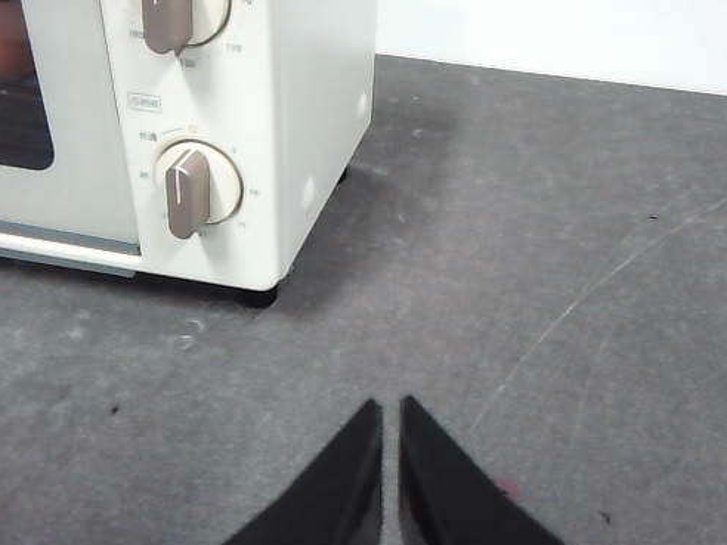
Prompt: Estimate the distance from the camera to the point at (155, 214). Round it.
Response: 29 cm

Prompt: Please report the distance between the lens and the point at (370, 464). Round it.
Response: 10 cm

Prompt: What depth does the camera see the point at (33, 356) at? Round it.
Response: 30 cm

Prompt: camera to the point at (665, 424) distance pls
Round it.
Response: 28 cm

